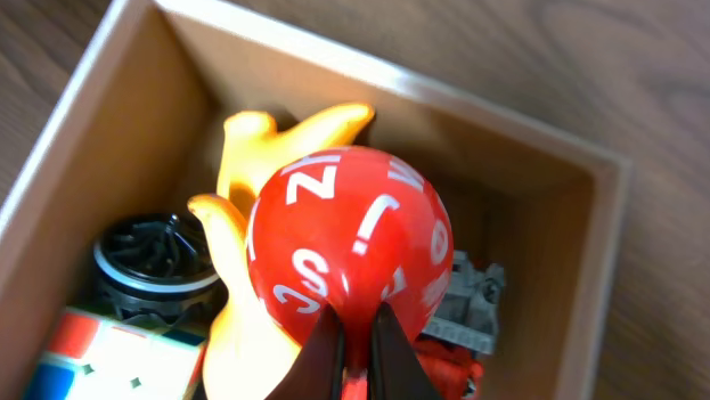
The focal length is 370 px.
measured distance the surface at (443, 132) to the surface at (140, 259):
13.3 cm
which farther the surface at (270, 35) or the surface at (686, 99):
The surface at (686, 99)
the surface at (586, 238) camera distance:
13.4 cm
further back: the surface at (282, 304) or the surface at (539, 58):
The surface at (539, 58)
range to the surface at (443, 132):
15.6 cm
